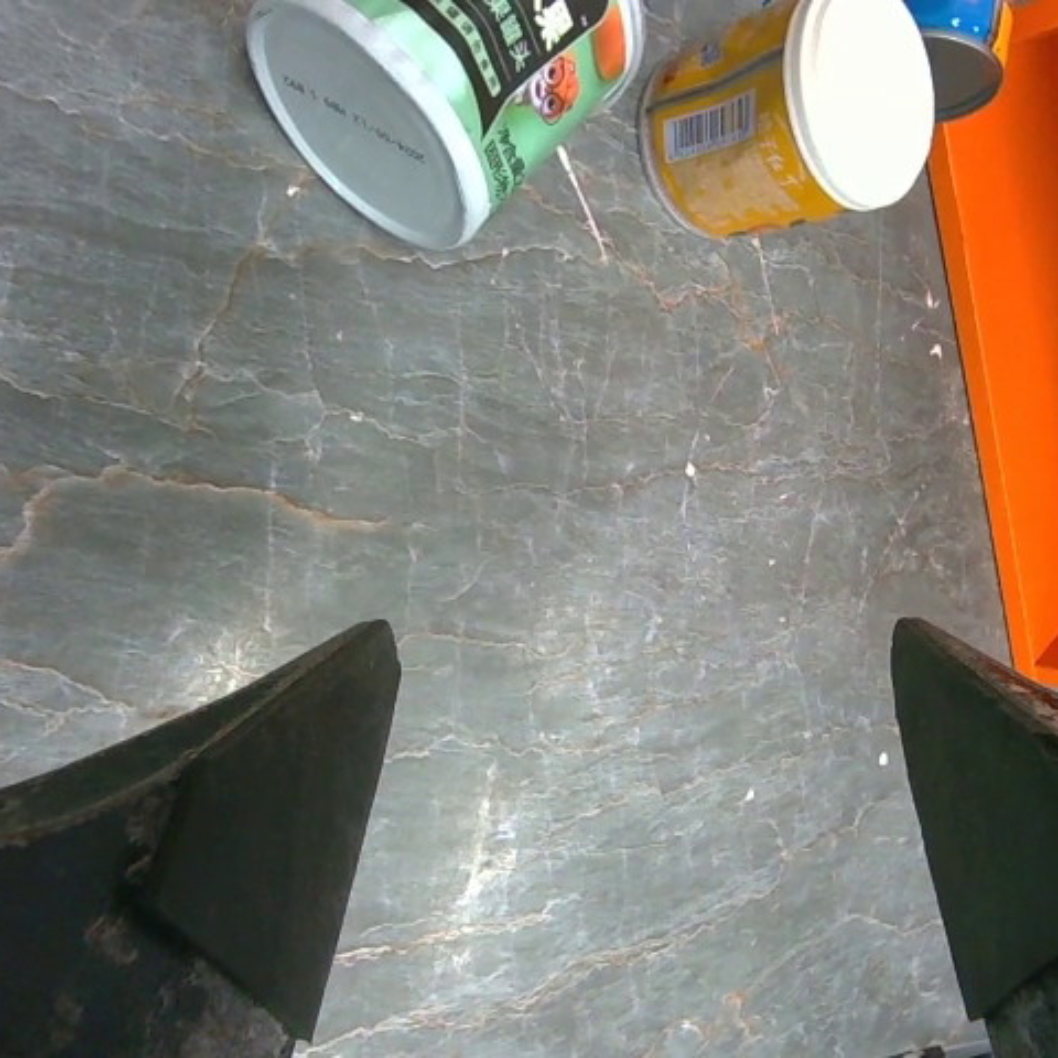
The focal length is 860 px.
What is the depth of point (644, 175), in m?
0.294
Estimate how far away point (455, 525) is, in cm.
25.6
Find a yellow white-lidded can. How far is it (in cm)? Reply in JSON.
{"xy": [783, 122], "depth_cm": 24.7}
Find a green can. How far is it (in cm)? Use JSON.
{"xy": [422, 104], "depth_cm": 17.4}
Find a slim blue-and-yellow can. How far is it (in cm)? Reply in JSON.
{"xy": [951, 34], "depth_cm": 30.9}
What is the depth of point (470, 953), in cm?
27.0
